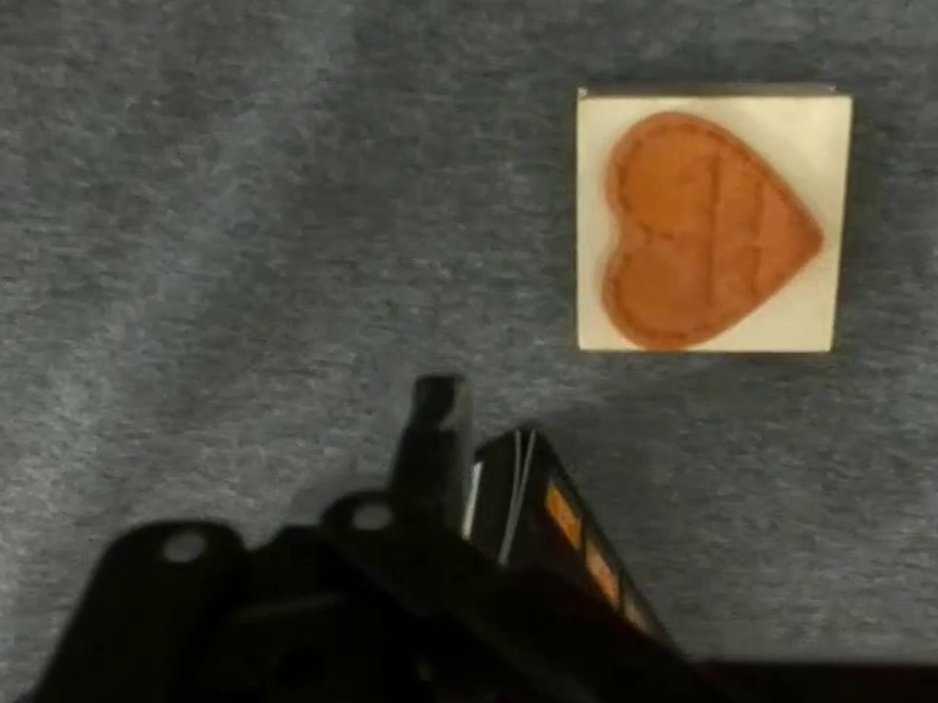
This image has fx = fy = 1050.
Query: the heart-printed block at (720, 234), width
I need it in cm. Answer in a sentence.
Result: The physical width of the heart-printed block at (720, 234) comes out to 4.0 cm.
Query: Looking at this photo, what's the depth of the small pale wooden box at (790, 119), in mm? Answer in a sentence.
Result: The small pale wooden box at (790, 119) lies at roughly 201 mm from the camera.
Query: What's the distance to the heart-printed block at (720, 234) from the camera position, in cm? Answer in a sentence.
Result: The distance from the camera to the heart-printed block at (720, 234) is 20.4 cm.
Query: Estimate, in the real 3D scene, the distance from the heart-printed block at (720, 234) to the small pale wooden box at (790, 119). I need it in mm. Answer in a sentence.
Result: The segment joining the heart-printed block at (720, 234) and the small pale wooden box at (790, 119) has a length of 26 mm.
